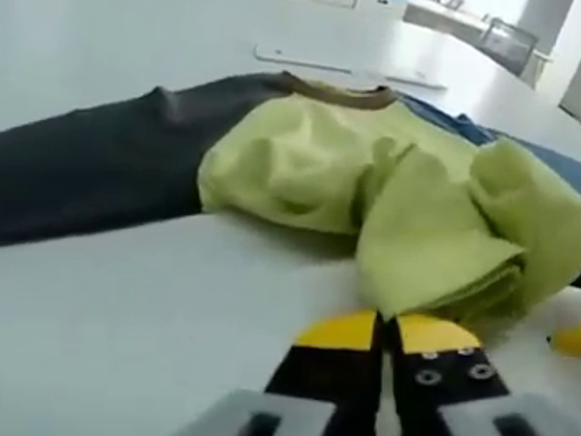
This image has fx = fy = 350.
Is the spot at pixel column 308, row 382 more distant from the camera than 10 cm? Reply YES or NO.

NO

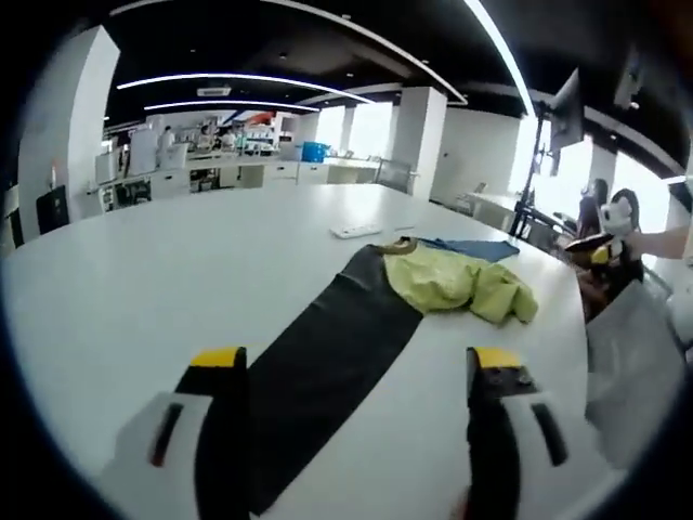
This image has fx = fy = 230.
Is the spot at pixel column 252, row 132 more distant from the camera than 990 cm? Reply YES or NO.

NO

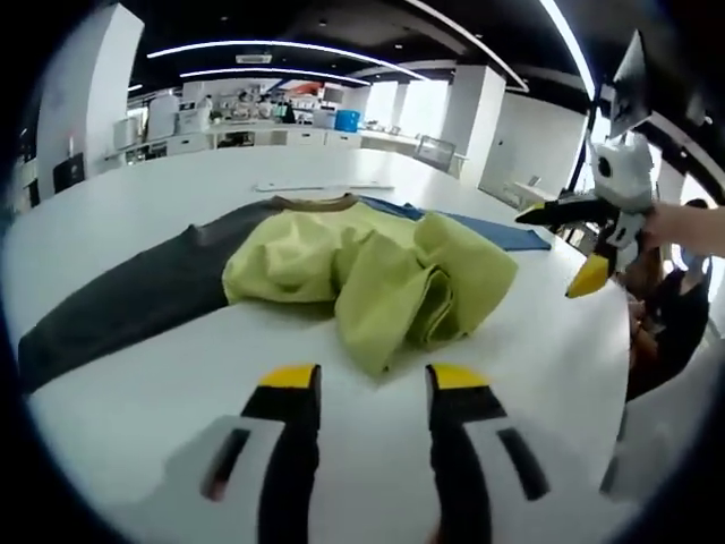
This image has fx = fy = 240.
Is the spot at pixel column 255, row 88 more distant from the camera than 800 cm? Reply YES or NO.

NO

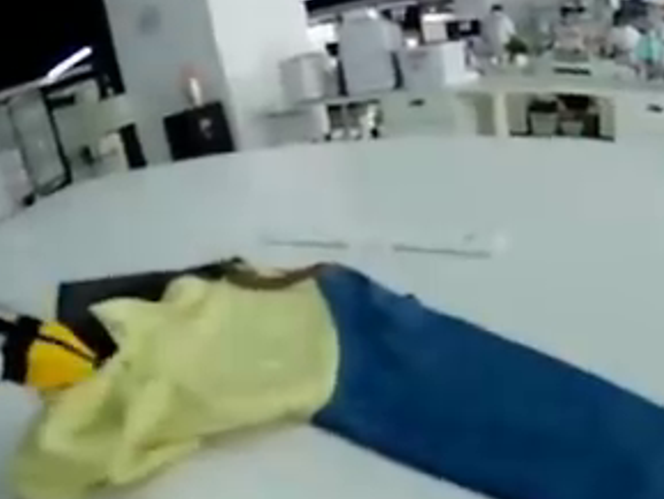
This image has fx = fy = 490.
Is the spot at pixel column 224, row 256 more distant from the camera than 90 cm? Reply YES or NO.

NO

